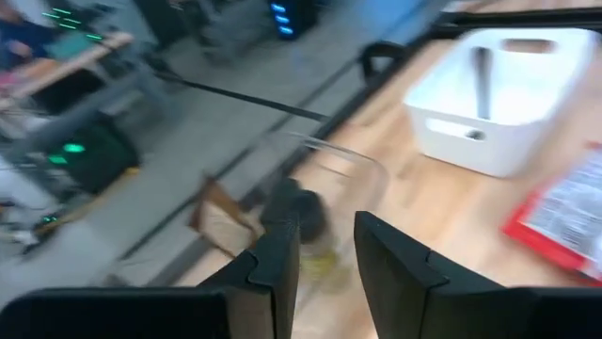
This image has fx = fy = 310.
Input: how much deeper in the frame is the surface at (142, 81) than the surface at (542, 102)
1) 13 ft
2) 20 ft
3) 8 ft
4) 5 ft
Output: 3)
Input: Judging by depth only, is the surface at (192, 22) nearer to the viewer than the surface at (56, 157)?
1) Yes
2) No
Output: 2)
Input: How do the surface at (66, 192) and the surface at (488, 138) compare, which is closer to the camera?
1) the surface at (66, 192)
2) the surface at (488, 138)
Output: 2)
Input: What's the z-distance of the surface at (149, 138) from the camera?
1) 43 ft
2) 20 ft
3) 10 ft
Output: 3)
